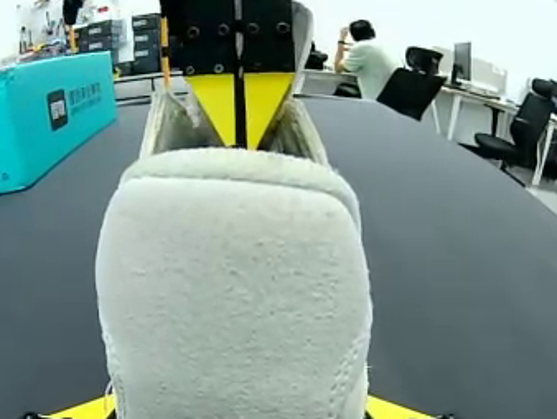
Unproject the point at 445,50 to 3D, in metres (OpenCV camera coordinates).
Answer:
(1.709, -1.665, 2.993)

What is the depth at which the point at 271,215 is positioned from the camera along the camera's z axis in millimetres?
61

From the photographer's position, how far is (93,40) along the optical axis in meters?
2.280

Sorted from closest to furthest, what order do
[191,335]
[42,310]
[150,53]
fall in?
[191,335], [42,310], [150,53]

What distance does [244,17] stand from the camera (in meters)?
0.128

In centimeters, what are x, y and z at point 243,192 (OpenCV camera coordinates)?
(-0.6, -0.3, 6.2)

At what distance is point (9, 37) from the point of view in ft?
7.906

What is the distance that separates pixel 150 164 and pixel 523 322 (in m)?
0.244

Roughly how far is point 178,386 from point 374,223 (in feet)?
0.852

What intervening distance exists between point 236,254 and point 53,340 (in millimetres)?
163

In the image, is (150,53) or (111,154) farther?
(150,53)

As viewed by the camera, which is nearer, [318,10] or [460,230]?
[460,230]

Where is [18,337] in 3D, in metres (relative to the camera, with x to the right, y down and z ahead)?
(-0.152, 0.070, 0.152)

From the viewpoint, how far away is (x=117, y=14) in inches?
101.06

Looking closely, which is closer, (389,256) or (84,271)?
(84,271)

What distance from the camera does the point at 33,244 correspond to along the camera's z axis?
9.43 inches

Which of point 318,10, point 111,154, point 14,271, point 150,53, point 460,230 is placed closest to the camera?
point 14,271

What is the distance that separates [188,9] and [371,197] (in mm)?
264

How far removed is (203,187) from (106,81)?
0.688 meters

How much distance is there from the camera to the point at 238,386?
58 millimetres

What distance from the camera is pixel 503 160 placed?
97.64 inches

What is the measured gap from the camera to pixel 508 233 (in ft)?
0.997

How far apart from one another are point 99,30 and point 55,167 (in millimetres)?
2560
